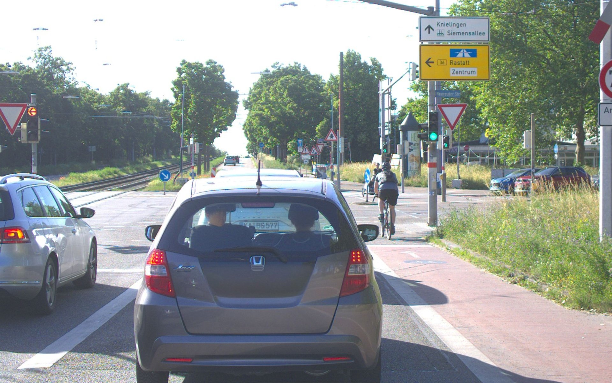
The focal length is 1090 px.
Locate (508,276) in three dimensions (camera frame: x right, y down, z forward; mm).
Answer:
(3031, 1312, 16162)

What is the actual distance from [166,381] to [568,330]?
5.20 metres

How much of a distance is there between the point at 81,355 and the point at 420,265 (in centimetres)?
977

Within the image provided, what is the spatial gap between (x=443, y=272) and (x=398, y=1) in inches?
542

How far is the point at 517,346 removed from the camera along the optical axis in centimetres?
996

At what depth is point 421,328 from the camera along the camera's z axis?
10999 mm

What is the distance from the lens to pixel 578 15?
75.0 m

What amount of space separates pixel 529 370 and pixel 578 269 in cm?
435

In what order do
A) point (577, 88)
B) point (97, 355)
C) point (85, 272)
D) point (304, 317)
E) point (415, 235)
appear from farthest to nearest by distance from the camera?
point (577, 88) → point (415, 235) → point (85, 272) → point (97, 355) → point (304, 317)

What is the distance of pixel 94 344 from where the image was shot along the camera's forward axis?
9667mm

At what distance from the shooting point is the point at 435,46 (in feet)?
97.7

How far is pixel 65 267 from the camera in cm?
1214

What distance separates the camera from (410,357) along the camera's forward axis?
365 inches

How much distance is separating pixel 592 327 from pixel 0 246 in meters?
6.06

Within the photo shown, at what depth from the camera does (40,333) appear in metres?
10.5

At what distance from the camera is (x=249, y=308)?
6.87 m

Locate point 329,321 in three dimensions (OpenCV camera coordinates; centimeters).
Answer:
(16, 84, 690)

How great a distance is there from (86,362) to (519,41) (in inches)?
2710

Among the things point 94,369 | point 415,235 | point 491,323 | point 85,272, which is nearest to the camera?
point 94,369

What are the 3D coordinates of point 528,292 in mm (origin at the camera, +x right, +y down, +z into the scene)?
(2956, 1365, 14390)

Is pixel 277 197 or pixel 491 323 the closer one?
pixel 277 197

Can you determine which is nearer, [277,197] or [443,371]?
[277,197]

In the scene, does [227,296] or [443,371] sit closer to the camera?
[227,296]
